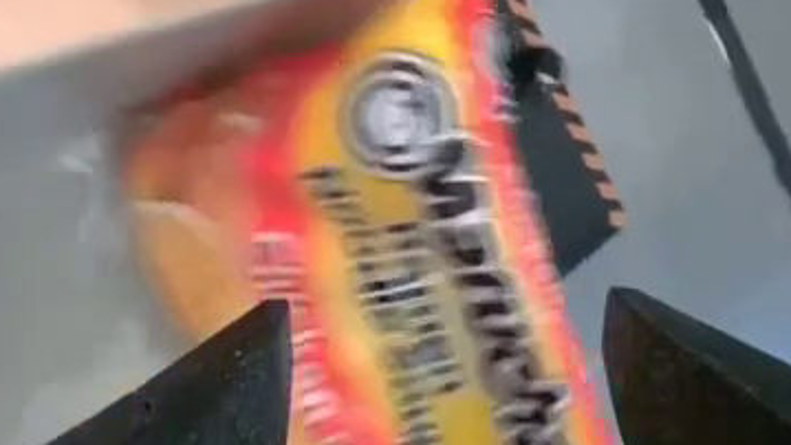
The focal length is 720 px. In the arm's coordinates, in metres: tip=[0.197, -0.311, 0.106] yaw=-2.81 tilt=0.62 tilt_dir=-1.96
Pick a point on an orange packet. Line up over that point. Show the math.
Orange packet: at (419, 261)
Spot straight below the gripper: (325, 321)
Error right in the picture ≈ 0.016 m
Error up in the picture ≈ 0.012 m
Picture right, in the arm's axes = (cos(yaw), sin(yaw)) = (cos(-2.81), sin(-2.81)) = (-0.946, -0.326)
Picture up, in the arm's axes = (-sin(yaw), cos(yaw)) = (0.326, -0.946)
Move = error right × picture right + error up × picture up = 0.016 × (-0.946, -0.326) + 0.012 × (0.326, -0.946) = (-0.011, -0.017) m
New position = tip + move = (0.197, -0.311) + (-0.011, -0.017) = (0.186, -0.328) m
Length of the move = √((-0.011)² + (-0.017)²) = 0.02025 m
Lined up already (within 0.02 m)? 0.02025 ≥ 0.02, so no
